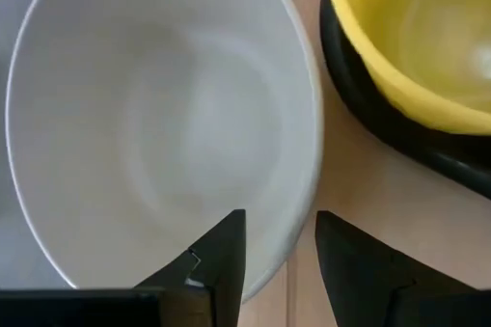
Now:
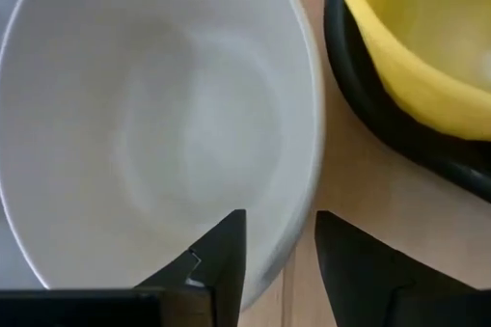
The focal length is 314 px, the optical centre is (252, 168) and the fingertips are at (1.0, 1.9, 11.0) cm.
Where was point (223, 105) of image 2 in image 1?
[225, 105]
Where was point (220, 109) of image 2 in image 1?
[222, 108]
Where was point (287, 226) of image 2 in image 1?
[288, 224]
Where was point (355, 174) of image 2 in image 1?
[351, 166]
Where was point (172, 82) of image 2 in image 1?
[176, 83]
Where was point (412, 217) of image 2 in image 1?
[405, 207]
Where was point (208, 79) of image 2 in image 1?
[209, 80]
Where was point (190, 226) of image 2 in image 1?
[198, 220]
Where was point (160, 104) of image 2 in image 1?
[166, 105]
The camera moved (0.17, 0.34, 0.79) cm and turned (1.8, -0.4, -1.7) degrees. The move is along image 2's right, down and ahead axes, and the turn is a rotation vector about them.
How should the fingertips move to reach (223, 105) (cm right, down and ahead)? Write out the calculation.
Match in image 1: (225, 105)
Lens distortion: small
With the camera's turn undone = (225, 105) rotated by (-1.8, 0.4, 1.7) degrees = (229, 114)
Parallax in y = 114 - 105 = 9 px, too small to triangulate
Estimated depth ≈ 18.1 cm
Right of the camera = (x - centre x) * depth / focal length = (223 - 252) * 18.1 / 314 = -1.7 cm
Down from the camera = (y - centre y) * depth / focal length = (105 - 168) * 18.1 / 314 = -3.6 cm
From the fingertips = (right, down, depth) - fingertips = (-1.7, -3.6, 18.1) - (1.0, 1.9, 11.0) = (-2.7, -5.5, 7.1) cm
If I closed now, would that point be between the fingertips? no
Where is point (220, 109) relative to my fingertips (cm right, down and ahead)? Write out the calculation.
Match in image 1: (222, 108)
Lens distortion: small
With the camera's turn undone = (222, 108) rotated by (-1.8, 0.4, 1.7) degrees = (226, 117)
Parallax in y = 117 - 109 = 8 px, too small to triangulate
Estimated depth ≈ 18.2 cm
Right of the camera = (x - centre x) * depth / focal length = (220 - 252) * 18.2 / 314 = -1.9 cm
Down from the camera = (y - centre y) * depth / focal length = (109 - 168) * 18.2 / 314 = -3.4 cm
From the fingertips = (right, down, depth) - fingertips = (-1.9, -3.4, 18.2) - (1.0, 1.9, 11.0) = (-2.9, -5.3, 7.2) cm
If I closed now, would that point be between the fingertips? no
